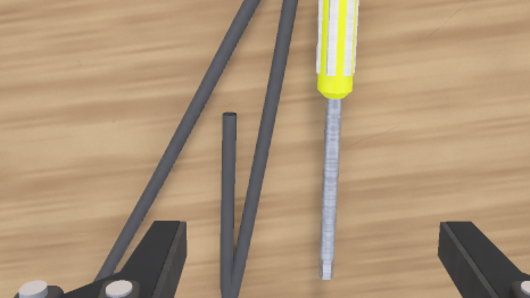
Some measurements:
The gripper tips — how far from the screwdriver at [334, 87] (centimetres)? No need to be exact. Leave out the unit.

9

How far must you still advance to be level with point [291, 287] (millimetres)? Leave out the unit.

102

